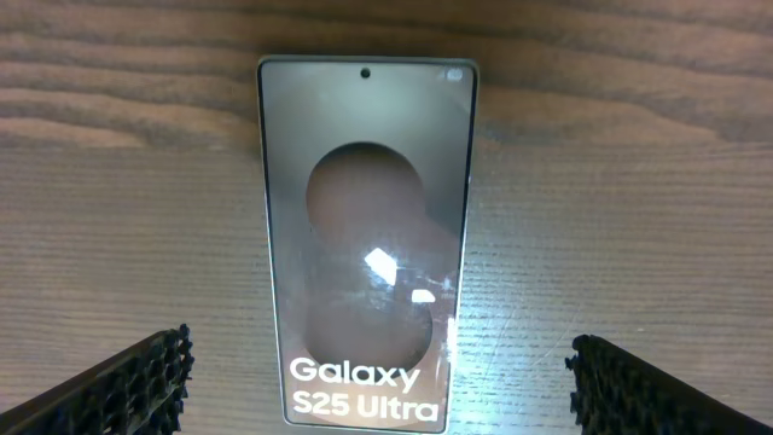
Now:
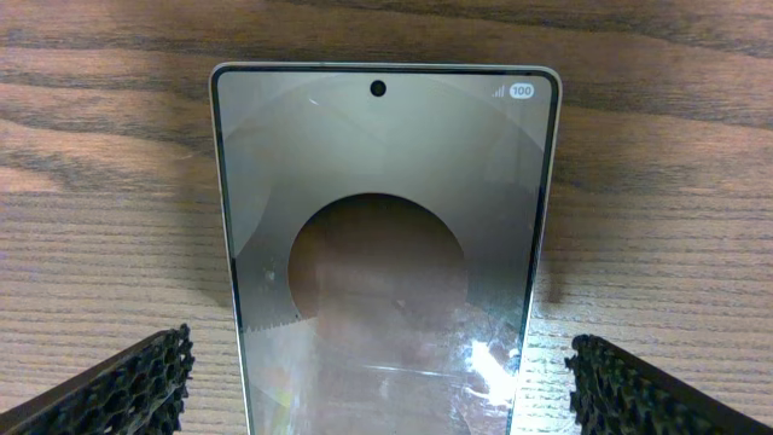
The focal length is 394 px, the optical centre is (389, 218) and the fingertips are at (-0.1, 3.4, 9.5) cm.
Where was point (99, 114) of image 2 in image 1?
[175, 91]
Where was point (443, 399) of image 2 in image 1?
[411, 286]
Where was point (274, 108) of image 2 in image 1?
[298, 87]
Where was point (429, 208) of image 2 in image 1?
[398, 151]
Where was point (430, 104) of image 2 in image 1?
[398, 84]
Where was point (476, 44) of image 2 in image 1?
[429, 44]
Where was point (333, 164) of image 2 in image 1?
[336, 124]
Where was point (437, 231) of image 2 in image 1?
[404, 166]
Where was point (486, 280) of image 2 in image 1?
[436, 200]
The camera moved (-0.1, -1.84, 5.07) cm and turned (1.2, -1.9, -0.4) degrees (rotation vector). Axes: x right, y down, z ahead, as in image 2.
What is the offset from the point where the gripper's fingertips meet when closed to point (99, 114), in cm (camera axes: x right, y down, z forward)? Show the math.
Match in image 1: (175, 91)
Lens distortion: small
Corrected for the turn = (175, 91) rotated by (-1.2, 1.9, 0.4) degrees = (194, 101)
Parallax in x = 194 - 99 = 95 px
Pixels from centre = 194 - 389 = -195 px
Depth = (focal length * move right - pixels from centre * move ahead) / parallax = (394 * (-0.1) - (-195) * 5.07) / 95 = (-39.4 - (-988.65)) / 95 = 949.25 / 95 = 10.0 cm
Right of the camera ~ -7.5 cm
Down from the camera ~ -2.7 cm
From the fingertips = (right, down, depth) - fingertips = (-7.5, -2.7, 10.0) - (-0.1, 3.4, 9.5) = (-7.4, -6.1, 0.5) cm
Between the fingers? no
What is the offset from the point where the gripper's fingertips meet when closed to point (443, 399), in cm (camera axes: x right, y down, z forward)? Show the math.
Match in image 1: (411, 286)
Lens distortion: small
Corrected for the turn = (411, 286) rotated by (-1.2, 1.9, 0.4) degrees = (424, 295)
Parallax in y = 295 - 399 = -104 px
Pixels from centre = 295 - 218 = 77 px
Depth = (focal length * move down - pixels from centre * move ahead) / parallax = (394 * (-1.84) - 77 * 5.07) / (-104) = (-724.96 - 390.39) / (-104) = -1115.35 / (-104) = 10.7 cm
Right of the camera = (x - centre x) * depth / focal length = (443 - 389) * 10.7 / 394 = 1.5 cm
Down from the camera = (y - centre y) * depth / focal length = (399 - 218) * 10.7 / 394 = 4.9 cm
From the fingertips = (right, down, depth) - fingertips = (1.5, 4.9, 10.7) - (-0.1, 3.4, 9.5) = (1.6, 1.5, 1.2) cm
Between the fingers? no
